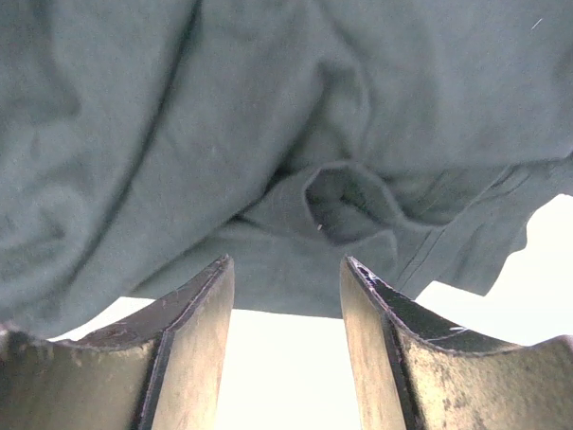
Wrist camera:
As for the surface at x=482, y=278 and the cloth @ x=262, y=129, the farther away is the surface at x=482, y=278.
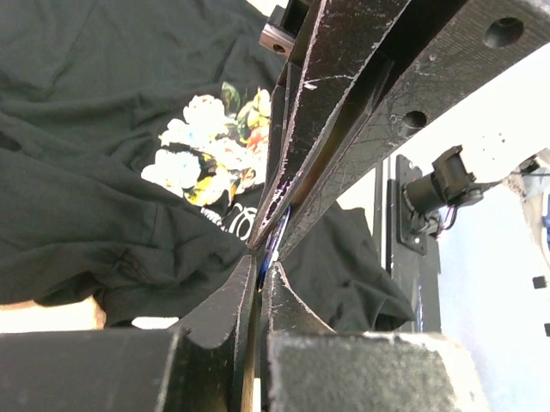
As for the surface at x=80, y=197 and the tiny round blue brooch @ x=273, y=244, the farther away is the surface at x=80, y=197.
